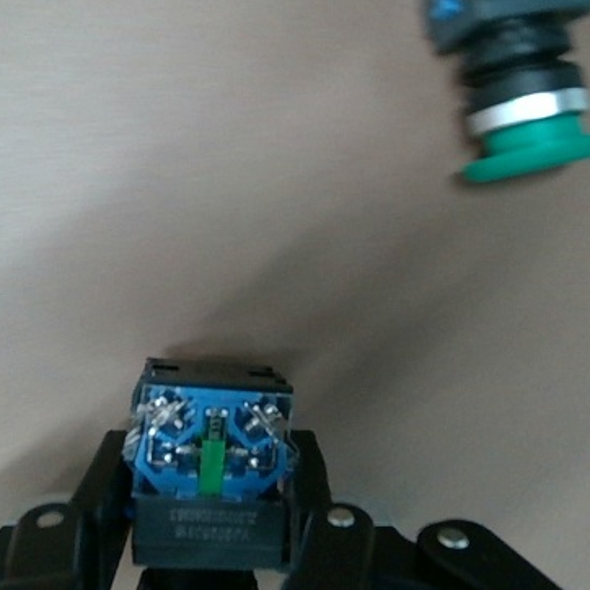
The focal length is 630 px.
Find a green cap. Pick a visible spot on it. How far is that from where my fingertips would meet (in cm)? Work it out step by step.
Where the fingertips would meet: pixel (208, 467), depth ≈ 16.4 cm
Green cap: pixel (545, 144), depth ≈ 15.9 cm
Forward = object depth − fingertip depth = 15.9 − 16.4 = -0.5 cm
Right of the fingertips ≈ 8.6 cm
Down from the fingertips ≈ -8.4 cm
Straight-line distance = √(forward² + right² + down²) = √((-0.5)² + 8.6² + (-8.4)²) = 12.0 cm
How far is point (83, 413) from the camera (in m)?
0.17
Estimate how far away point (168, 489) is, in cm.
13.3
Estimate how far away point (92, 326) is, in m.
0.17
